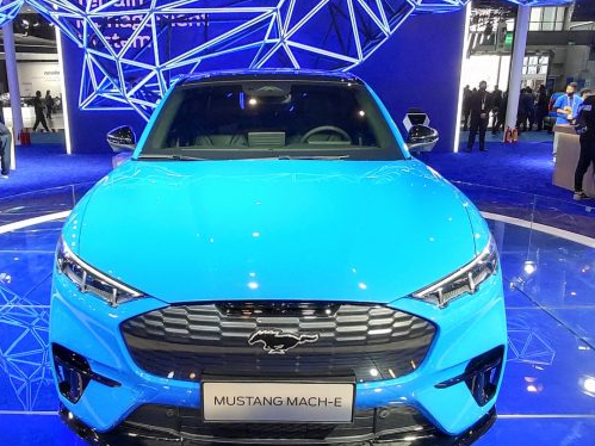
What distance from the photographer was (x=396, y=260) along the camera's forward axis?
1.65 m

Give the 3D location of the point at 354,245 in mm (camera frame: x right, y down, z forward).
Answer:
(174, 69, 1689)

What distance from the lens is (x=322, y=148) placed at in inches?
106

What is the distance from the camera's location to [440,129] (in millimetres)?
11685

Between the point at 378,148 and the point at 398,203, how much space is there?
0.75m

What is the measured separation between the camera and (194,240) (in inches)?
66.4

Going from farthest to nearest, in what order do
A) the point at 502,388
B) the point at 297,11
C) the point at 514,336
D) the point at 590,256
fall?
the point at 297,11
the point at 590,256
the point at 514,336
the point at 502,388

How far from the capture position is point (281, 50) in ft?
33.3

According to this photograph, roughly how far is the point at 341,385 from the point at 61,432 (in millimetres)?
1327

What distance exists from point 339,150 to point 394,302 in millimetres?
1260

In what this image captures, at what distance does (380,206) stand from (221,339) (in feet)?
2.61

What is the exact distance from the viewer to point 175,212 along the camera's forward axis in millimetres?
1882

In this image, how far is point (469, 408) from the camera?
166 centimetres

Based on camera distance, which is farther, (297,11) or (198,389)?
(297,11)

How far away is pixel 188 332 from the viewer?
4.93 feet

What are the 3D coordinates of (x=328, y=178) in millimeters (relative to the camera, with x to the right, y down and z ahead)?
(124, -180, 2251)

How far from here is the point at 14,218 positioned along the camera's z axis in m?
5.63

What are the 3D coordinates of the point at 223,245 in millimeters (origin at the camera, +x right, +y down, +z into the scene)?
(-226, 68, 1655)

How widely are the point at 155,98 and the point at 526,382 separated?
7.37 meters

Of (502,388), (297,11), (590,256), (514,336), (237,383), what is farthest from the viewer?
(297,11)

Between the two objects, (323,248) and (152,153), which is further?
(152,153)

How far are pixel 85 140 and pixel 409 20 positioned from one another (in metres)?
7.15

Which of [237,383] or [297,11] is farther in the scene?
[297,11]
